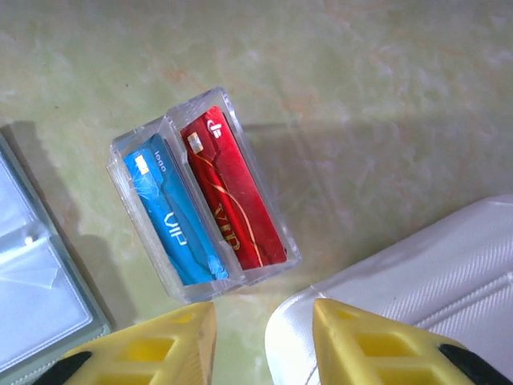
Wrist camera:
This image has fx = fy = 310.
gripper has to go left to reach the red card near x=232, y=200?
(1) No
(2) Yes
2

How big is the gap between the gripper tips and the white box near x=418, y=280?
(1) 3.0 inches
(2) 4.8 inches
2

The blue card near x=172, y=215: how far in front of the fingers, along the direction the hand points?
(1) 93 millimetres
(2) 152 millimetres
1

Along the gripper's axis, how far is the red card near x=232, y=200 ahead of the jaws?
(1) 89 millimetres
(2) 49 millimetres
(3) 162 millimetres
1

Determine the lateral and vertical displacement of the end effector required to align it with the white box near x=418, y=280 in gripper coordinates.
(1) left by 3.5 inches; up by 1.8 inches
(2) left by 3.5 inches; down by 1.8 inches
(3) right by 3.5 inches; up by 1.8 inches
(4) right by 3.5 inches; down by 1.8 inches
4

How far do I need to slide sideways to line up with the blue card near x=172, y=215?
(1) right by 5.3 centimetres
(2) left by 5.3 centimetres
2

